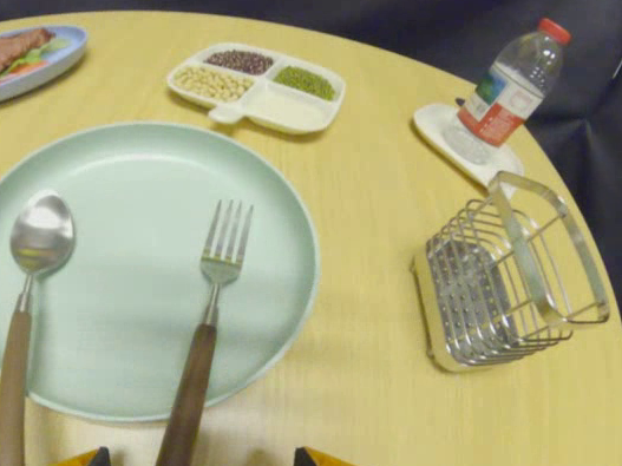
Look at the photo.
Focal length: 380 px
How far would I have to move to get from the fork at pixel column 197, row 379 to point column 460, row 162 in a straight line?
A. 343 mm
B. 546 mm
A. 343 mm
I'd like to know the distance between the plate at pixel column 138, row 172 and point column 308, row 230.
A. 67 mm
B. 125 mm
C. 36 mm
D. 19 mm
B. 125 mm
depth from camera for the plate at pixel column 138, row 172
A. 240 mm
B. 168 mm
A. 240 mm
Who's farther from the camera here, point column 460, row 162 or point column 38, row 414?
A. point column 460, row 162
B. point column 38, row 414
A. point column 460, row 162
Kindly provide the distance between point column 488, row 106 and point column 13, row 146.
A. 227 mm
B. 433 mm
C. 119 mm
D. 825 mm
B. 433 mm
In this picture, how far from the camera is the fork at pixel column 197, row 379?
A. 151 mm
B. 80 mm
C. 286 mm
A. 151 mm
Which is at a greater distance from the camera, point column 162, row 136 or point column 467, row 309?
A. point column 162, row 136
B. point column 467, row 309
A. point column 162, row 136
